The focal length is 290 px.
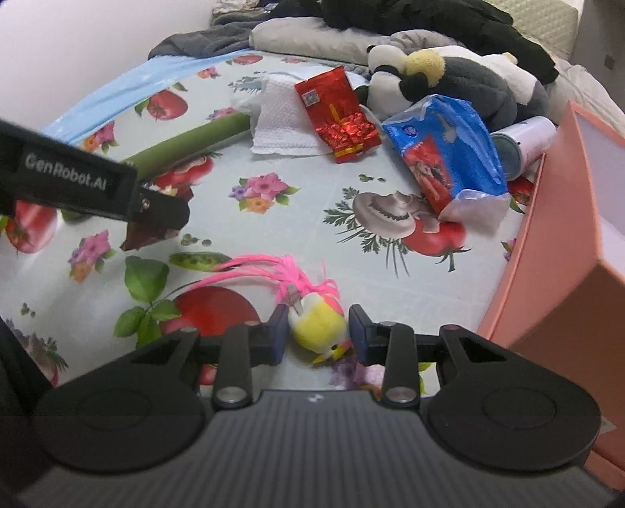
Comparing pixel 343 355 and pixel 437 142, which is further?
pixel 437 142

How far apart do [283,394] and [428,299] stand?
15.0 centimetres

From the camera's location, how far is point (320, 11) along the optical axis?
0.604 m

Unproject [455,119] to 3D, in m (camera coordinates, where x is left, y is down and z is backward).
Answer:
(-0.135, -0.121, -0.243)

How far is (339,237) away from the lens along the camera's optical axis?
0.222 metres

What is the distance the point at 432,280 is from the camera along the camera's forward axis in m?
0.196

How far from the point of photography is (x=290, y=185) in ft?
0.858

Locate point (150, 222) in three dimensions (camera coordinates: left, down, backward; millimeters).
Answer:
(91, -11, -140)

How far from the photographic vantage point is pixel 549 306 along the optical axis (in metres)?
0.081

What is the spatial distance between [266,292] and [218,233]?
0.226 feet

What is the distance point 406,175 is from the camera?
278 mm

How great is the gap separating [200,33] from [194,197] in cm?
79.4

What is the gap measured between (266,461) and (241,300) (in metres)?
0.148

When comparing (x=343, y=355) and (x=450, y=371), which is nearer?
(x=450, y=371)

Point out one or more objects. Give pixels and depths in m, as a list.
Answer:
- white roll [524, 141]: 0.254 m
- yellow bird toy [318, 328]: 0.140 m

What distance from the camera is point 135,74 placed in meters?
0.564

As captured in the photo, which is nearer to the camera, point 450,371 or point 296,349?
point 450,371

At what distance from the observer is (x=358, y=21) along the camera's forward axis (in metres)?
0.538
